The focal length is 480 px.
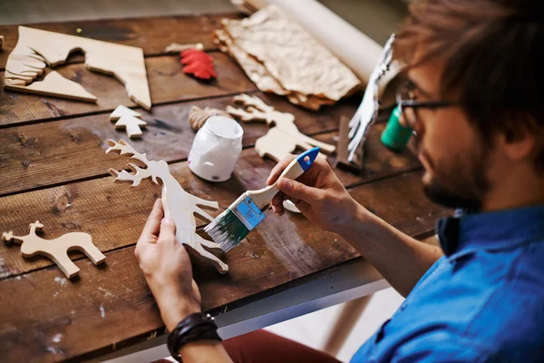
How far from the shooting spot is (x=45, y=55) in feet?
4.17

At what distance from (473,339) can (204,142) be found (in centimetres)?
69

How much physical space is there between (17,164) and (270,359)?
0.71 metres

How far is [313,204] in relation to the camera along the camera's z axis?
1.05 metres

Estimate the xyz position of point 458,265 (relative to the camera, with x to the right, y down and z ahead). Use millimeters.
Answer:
(301, 135, 776)

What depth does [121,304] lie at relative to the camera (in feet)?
2.72

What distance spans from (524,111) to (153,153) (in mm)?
822

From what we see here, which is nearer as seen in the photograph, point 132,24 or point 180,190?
point 180,190

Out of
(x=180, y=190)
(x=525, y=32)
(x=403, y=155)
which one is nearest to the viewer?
(x=525, y=32)

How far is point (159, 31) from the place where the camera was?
159 centimetres

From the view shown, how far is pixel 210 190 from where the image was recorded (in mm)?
1124

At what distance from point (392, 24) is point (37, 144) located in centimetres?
314

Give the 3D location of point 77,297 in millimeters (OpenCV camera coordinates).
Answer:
(-330, 196, 815)

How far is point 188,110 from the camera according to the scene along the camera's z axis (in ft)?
4.39

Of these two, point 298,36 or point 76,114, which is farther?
point 298,36

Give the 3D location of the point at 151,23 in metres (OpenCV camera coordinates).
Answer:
(-0.40, -0.53, 1.62)

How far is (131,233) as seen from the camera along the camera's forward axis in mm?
953

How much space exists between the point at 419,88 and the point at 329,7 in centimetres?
295

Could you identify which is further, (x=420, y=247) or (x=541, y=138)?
(x=420, y=247)

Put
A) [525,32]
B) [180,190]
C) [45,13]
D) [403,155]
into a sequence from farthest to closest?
[45,13] → [403,155] → [180,190] → [525,32]

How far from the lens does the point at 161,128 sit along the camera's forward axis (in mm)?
1247

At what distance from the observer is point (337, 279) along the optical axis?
1.11 m

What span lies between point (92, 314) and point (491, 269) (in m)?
0.63
